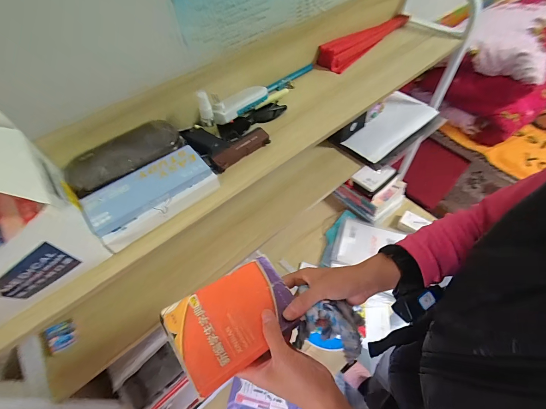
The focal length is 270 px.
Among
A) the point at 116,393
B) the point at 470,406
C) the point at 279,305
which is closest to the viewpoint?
the point at 470,406

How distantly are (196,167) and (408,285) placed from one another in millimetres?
346

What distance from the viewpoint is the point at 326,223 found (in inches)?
44.08

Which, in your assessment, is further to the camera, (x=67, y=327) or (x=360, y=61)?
(x=360, y=61)

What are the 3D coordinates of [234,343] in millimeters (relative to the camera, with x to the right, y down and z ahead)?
(-43, 158, 307)

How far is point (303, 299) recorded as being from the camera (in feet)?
1.129

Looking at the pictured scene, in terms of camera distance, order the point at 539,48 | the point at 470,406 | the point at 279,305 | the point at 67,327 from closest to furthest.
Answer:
the point at 470,406 < the point at 279,305 < the point at 67,327 < the point at 539,48

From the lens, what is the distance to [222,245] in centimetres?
62.8

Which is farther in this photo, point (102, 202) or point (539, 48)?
point (539, 48)

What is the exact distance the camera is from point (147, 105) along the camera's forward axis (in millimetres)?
451

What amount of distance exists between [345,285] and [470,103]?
1.190 metres

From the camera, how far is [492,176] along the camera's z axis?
1.243 metres

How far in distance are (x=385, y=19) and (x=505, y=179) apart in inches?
39.47

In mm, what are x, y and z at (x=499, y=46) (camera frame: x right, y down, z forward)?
(851, -592, 1009)

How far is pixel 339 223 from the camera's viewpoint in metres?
1.072

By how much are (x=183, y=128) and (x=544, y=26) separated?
1.448 metres

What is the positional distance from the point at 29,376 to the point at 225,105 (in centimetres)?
60.2

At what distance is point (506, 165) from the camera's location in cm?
122.5

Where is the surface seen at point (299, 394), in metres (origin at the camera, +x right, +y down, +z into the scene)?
(0.028, 0.201, 0.284)

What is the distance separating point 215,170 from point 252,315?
23.9 cm

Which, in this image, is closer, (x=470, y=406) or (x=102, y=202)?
(x=470, y=406)

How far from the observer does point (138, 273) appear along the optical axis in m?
0.564

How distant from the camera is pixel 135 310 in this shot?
55.4 cm
